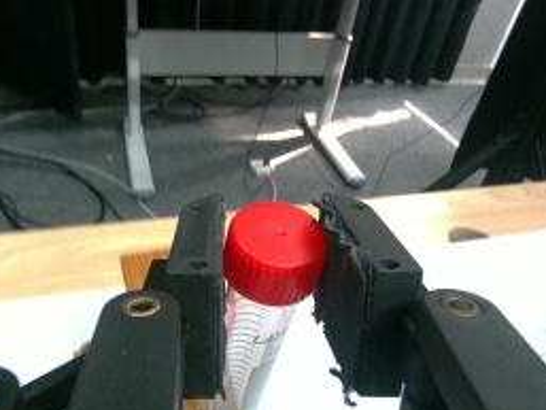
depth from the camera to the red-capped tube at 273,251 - 0.08 meters
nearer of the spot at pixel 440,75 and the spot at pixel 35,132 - the spot at pixel 35,132
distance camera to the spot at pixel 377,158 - 1.83 meters
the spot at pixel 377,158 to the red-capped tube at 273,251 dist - 1.80 meters
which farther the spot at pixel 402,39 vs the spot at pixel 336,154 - the spot at pixel 402,39
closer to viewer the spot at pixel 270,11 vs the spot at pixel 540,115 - the spot at pixel 540,115
